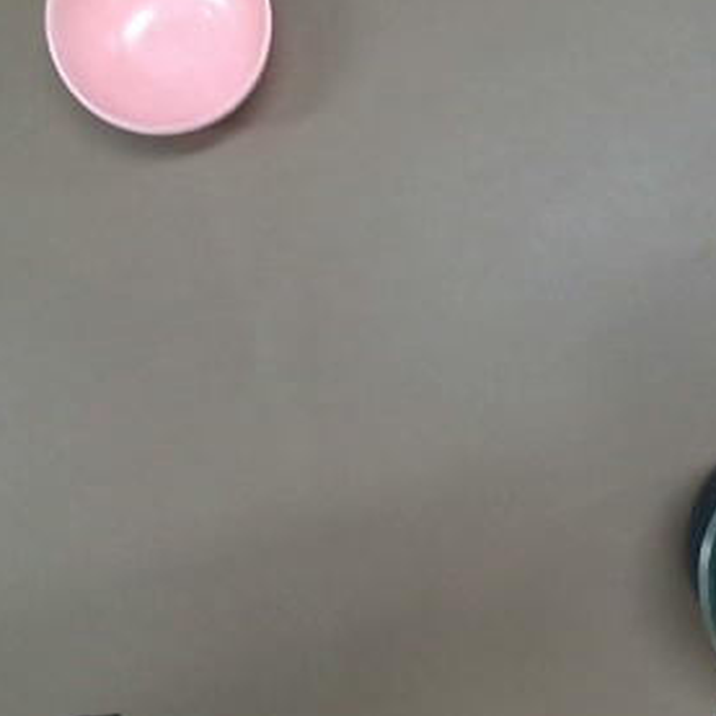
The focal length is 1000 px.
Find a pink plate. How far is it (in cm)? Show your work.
Position in the image: (158, 1)
Edges: (45, 19), (270, 19)
Size in the image = 270 - 45 = 225 px
Physical size: about 13.5 cm
Depth = focal length * physical size / size in the image = 1000 * 13.5 / 225 = 60.0 cm
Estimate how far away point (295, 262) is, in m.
0.65
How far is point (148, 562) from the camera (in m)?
0.66
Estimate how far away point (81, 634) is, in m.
0.66
